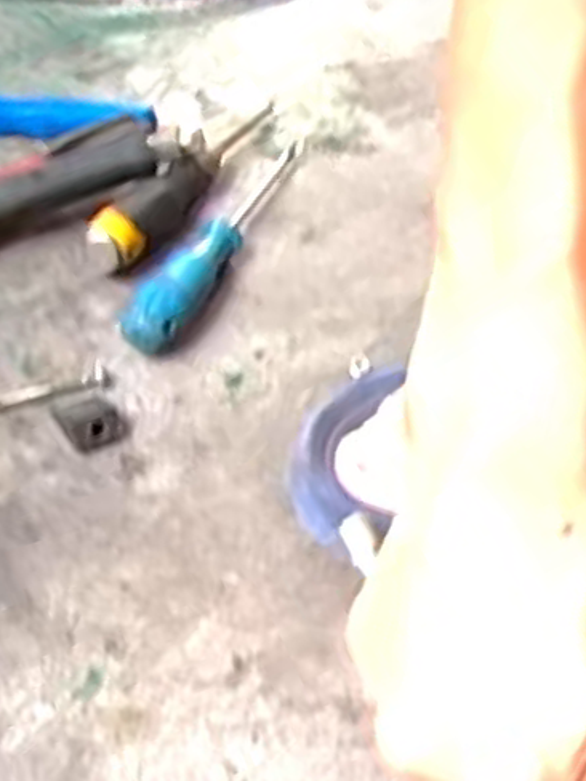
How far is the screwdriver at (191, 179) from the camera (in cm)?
59.6
